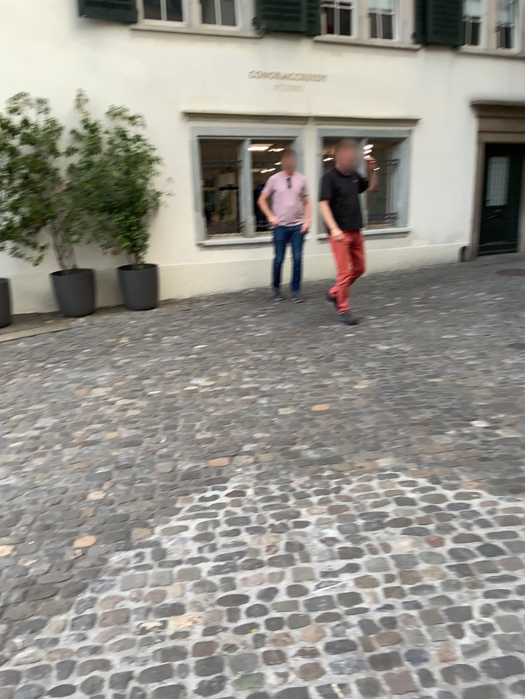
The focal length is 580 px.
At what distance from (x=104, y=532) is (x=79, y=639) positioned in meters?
0.65

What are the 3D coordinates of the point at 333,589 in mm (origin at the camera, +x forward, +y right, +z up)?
(2191, 263, -911)

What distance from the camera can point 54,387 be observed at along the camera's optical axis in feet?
15.4

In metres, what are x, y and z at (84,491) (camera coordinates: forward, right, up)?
(3.05, -0.94, -0.75)

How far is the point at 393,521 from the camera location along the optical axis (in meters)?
2.60

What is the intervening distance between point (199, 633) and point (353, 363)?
3.10 m

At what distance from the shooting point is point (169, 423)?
3.88m

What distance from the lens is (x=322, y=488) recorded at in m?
2.94

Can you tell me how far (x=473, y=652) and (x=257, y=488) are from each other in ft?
4.38

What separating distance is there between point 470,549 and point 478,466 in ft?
2.49

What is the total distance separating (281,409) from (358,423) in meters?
0.57

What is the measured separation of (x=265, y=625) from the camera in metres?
2.04

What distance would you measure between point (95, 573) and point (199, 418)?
164 cm

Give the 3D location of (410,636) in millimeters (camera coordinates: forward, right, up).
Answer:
(1957, 492, -970)

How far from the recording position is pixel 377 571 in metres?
2.28

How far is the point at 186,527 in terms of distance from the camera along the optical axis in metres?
2.67

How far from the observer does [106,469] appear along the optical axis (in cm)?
327

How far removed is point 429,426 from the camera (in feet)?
11.8
